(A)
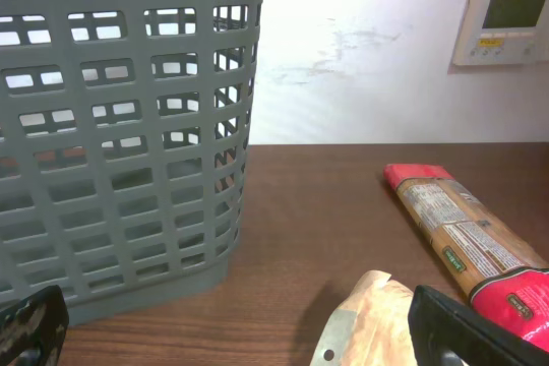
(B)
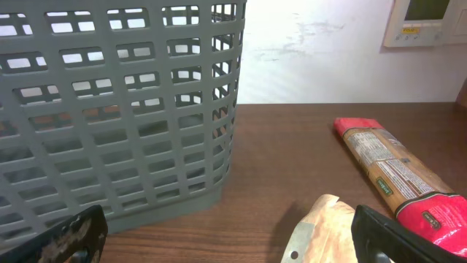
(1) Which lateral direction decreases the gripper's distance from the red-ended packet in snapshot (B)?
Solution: right
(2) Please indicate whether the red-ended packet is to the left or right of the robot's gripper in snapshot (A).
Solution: right
